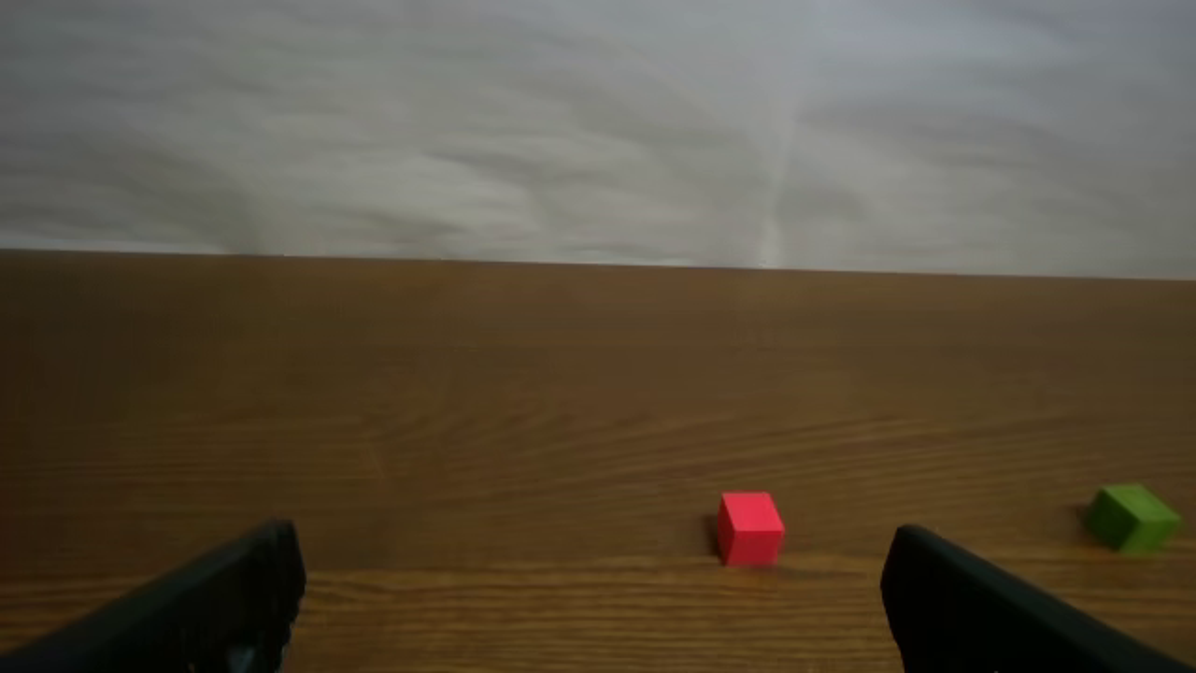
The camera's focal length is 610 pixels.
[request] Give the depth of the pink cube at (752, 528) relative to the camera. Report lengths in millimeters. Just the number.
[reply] 305
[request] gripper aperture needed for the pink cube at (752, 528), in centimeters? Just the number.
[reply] 3.3
